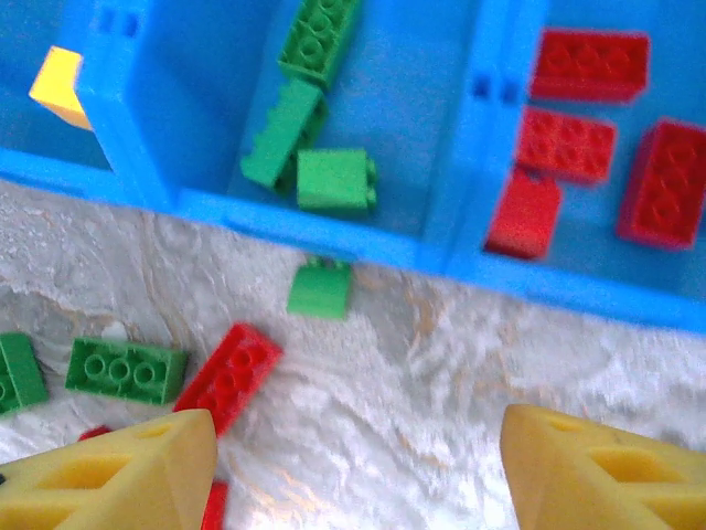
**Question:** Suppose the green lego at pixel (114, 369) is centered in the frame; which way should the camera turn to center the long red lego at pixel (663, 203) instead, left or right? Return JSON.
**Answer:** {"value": "right"}

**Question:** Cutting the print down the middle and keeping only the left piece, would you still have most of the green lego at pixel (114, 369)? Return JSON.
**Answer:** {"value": "yes"}

